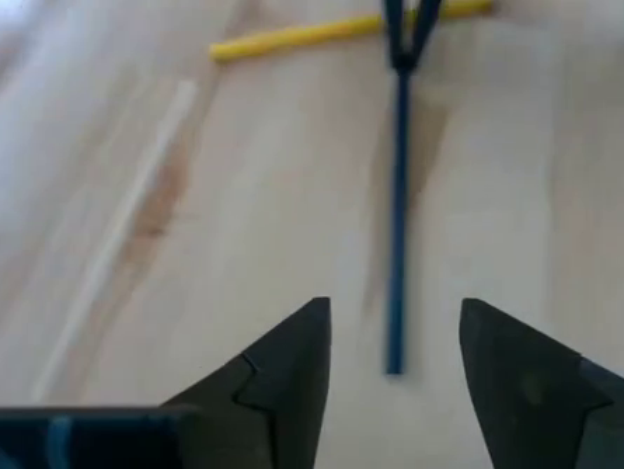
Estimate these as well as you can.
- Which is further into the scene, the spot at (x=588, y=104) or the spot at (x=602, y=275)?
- the spot at (x=588, y=104)
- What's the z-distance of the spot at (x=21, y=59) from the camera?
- approx. 0.249 m
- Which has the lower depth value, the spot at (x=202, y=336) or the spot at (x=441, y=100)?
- the spot at (x=202, y=336)
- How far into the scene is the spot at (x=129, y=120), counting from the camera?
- approx. 0.230 m
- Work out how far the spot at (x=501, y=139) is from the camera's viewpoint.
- approx. 0.222 m
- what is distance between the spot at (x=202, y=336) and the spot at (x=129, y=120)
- approx. 0.116 m
